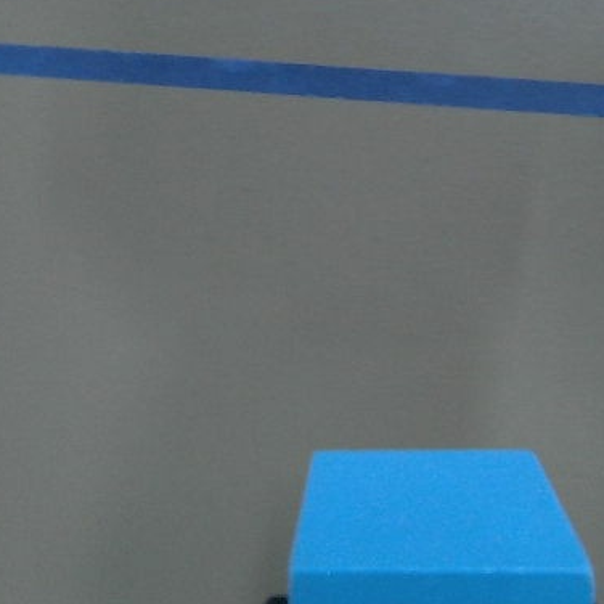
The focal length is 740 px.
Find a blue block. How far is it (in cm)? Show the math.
Position in the image: (408, 534)
Opposite edges: (296, 534), (575, 534)
Apparent size = 575 − 296 = 279 px
Actual size ≈ 4.8 cm
Distance = focal length × actual size ÷ apparent size = 740 × 4.8 ÷ 279 = 12.7 cm
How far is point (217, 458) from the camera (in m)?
0.240
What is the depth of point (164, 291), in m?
0.238
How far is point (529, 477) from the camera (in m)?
0.149
